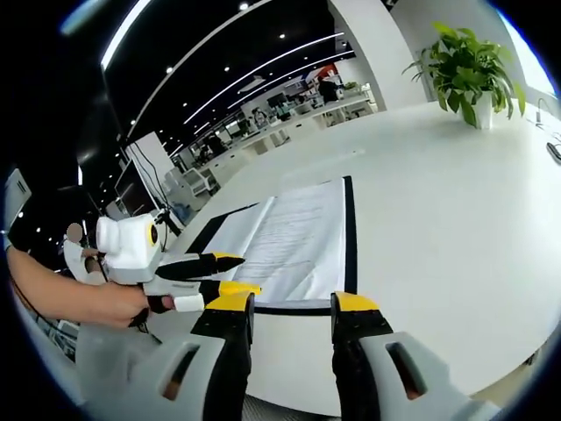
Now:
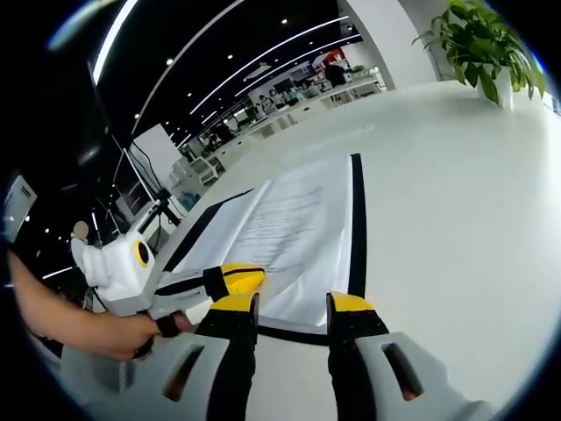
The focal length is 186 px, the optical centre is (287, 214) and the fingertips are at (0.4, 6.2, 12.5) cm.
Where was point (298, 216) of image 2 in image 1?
[303, 226]
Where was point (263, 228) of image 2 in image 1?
[273, 235]
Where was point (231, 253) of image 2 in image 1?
[247, 255]
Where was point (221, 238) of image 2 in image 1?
[234, 243]
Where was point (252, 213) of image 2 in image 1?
[262, 224]
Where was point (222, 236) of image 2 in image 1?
[235, 242]
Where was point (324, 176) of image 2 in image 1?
[322, 195]
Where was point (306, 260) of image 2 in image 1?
[314, 259]
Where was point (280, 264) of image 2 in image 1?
[292, 261]
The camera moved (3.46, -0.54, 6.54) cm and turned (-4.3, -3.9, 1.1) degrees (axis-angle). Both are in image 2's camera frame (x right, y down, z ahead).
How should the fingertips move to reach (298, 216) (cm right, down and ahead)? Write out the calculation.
Match in image 1: (303, 226)
Lens distortion: small
With the camera's turn undone = (303, 226) rotated by (4.3, 3.9, -1.1) degrees = (316, 212)
Shift in x = 316 − 298 = 18 px
Pixels from centre = 316 − 287 = 29 px
Depth = (focal length × move right − pixels from centre × move ahead) ÷ shift = (186 × 3.46 − 29 × 6.54) ÷ 18 = (643.56 − 189.66) ÷ 18 = 453.9 ÷ 18 = 25.2 cm
Right of the camera = (x − centre x) × depth ÷ focal length = (298 − 287) × 25.2 ÷ 186 = 1.5 cm
Down from the camera = (y − centre y) × depth ÷ focal length = (216 − 214) × 25.2 ÷ 186 = 0.3 cm
Offset = (right, down, depth) − fingertips = (1.5, 0.3, 25.2) − (0.4, 6.2, 12.5) = (1.1, -5.9, 12.7) cm
Between the fingers? no
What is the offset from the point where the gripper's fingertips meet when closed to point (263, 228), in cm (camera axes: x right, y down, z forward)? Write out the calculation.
Match in image 1: (273, 235)
Lens distortion: small
With the camera's turn undone = (273, 235) rotated by (4.3, 3.9, -1.1) degrees = (286, 221)
Shift in x = 286 − 263 = 23 px
Pixels from centre = 286 − 287 = -1 px
Depth = (focal length × move right − pixels from centre × move ahead) ÷ shift = (186 × 3.46 − (-1) × 6.54) ÷ 23 = (643.56 − (-6.54)) ÷ 23 = 650.1 ÷ 23 = 28.3 cm
Right of the camera ≈ -3.8 cm
Down from the camera ≈ 2.1 cm
Offset = (right, down, depth) − fingertips = (-3.8, 2.1, 28.3) − (0.4, 6.2, 12.5) = (-4.2, -4.1, 15.8) cm
Between the fingers? no
